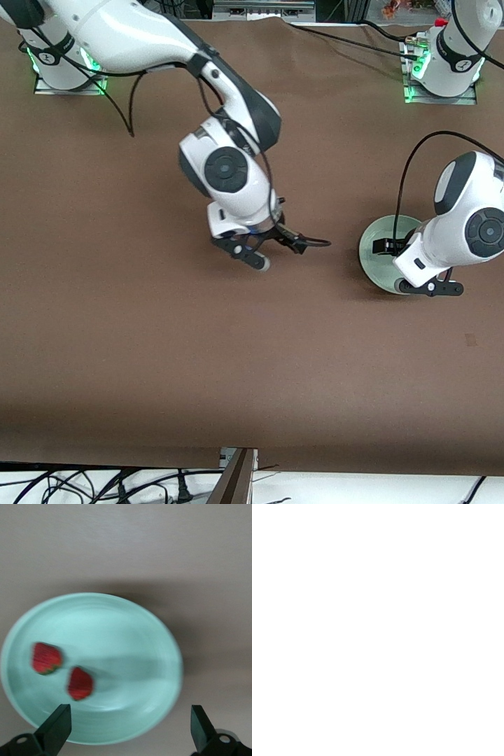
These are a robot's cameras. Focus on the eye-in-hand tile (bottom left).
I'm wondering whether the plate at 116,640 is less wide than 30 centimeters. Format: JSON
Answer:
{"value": true}
